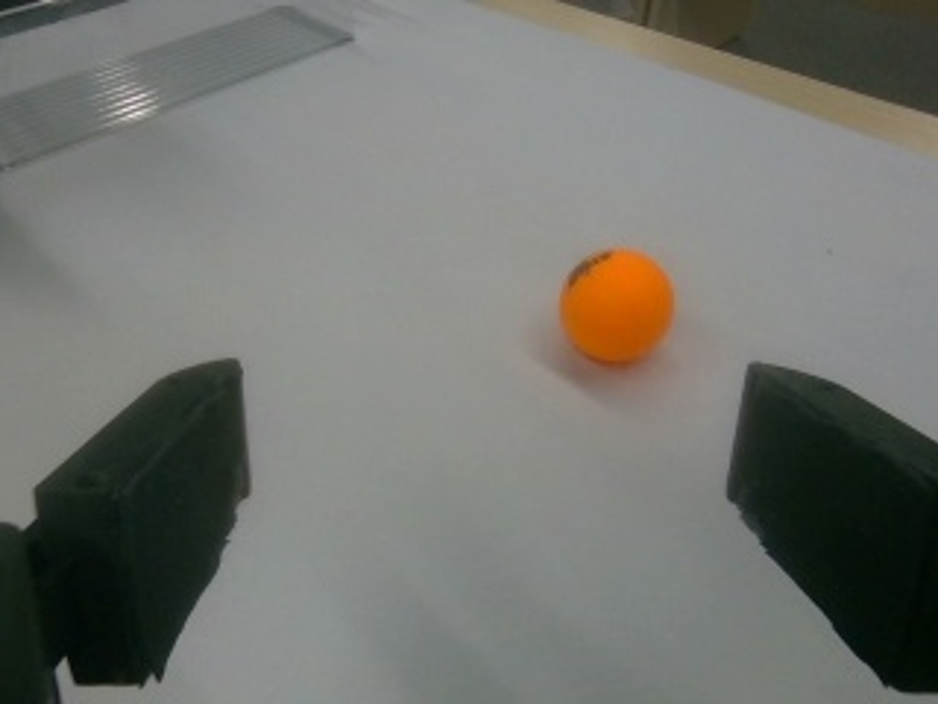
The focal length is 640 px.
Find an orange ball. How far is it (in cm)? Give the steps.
Position in the image: (619, 300)
Edges: (617, 250), (617, 362)
Size in pixels = 362 − 250 = 112 px
True size ≈ 3.9 cm
Distance from the camera = focal length × true size / size in pixels = 640 × 3.9 / 112 = 22.3 cm
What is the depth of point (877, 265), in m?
0.28
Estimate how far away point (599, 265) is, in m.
0.22
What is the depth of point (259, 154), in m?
0.35
